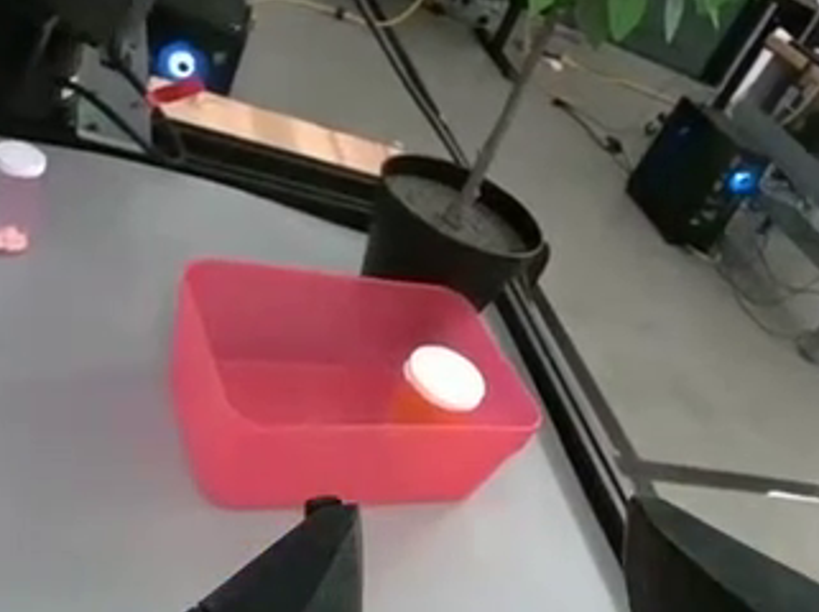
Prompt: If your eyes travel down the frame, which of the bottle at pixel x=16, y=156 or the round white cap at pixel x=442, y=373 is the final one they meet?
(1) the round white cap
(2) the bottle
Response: 1

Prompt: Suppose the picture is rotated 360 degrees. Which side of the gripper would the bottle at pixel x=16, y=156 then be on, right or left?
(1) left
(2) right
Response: 1

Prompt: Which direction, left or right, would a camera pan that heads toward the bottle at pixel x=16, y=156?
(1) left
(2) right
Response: 1

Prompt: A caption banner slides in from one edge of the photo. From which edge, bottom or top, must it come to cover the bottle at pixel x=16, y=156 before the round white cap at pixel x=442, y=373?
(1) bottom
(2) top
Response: 2

